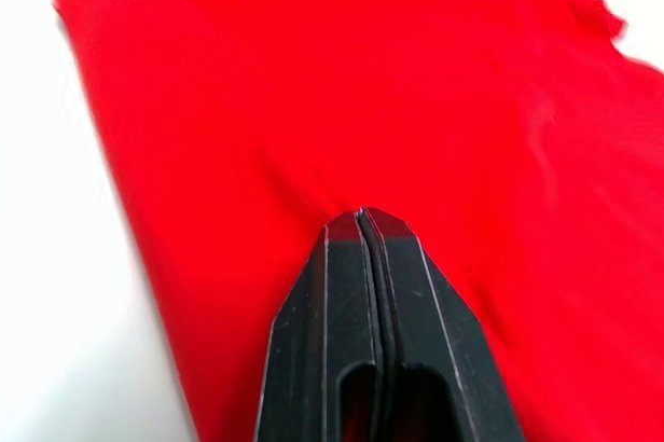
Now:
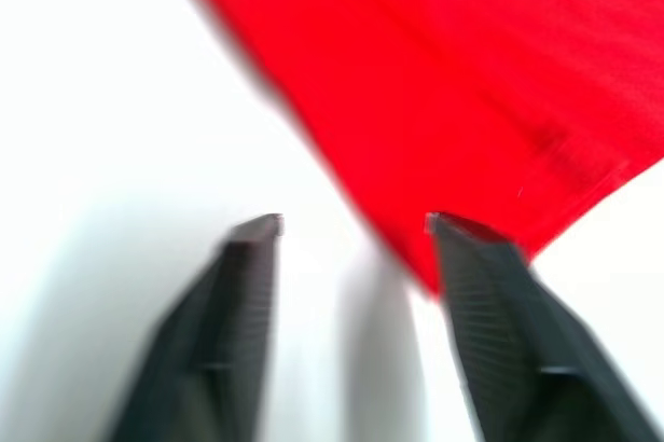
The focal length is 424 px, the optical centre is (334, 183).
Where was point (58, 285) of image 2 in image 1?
out of view
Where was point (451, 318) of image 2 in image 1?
on the gripper
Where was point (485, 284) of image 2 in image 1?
on the gripper
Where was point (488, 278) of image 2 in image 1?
on the gripper
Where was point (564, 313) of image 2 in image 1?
on the gripper
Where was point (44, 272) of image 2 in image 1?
out of view
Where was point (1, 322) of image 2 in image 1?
out of view
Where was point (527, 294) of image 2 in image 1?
on the gripper
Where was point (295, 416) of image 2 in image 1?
out of view
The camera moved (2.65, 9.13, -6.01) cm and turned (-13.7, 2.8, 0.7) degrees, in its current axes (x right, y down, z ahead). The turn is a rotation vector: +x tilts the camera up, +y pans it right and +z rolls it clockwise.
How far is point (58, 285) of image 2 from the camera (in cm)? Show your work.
Same point in image 1: out of view, so can't triangulate
Depth by eye ≈ 10.1 cm
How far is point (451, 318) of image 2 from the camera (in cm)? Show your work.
Same point in image 1: it moves with the camera, so can't triangulate
Depth by eye ≈ 8.6 cm
